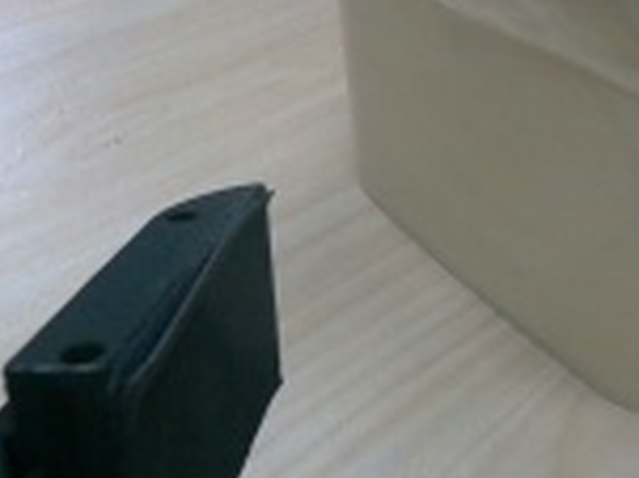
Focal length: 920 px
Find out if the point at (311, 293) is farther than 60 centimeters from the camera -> No.
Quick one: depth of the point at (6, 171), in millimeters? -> ~308 millimeters.
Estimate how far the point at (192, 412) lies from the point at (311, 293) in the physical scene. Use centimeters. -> ~19.0 centimeters.
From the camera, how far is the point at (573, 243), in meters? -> ~0.212 meters.
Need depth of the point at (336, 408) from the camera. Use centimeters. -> ~25.0 centimeters.
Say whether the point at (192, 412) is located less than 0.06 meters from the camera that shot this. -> No.
